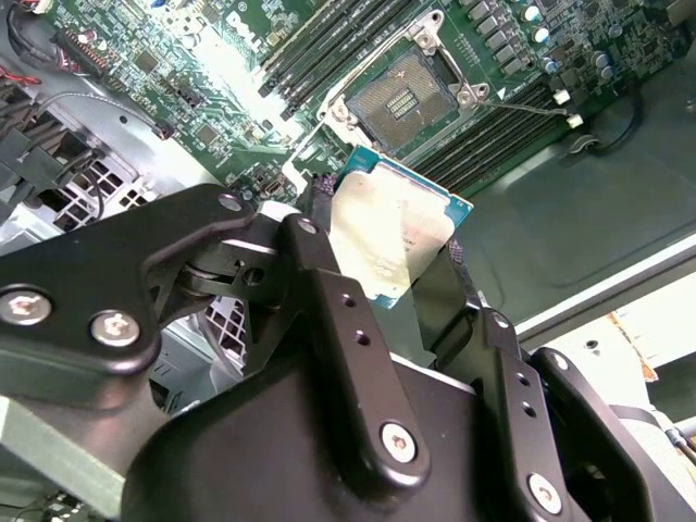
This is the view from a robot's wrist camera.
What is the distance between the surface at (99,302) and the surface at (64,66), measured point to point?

294 millimetres or so.

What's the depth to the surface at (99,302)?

65 millimetres or so.

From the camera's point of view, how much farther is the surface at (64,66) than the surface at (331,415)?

213 millimetres more distance.

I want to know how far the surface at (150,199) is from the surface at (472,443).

I get 342 millimetres.

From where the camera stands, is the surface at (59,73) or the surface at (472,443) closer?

It's the surface at (472,443).

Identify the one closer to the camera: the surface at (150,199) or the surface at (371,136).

The surface at (371,136), it seems.

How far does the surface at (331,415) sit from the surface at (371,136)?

Somewhere around 263 millimetres.

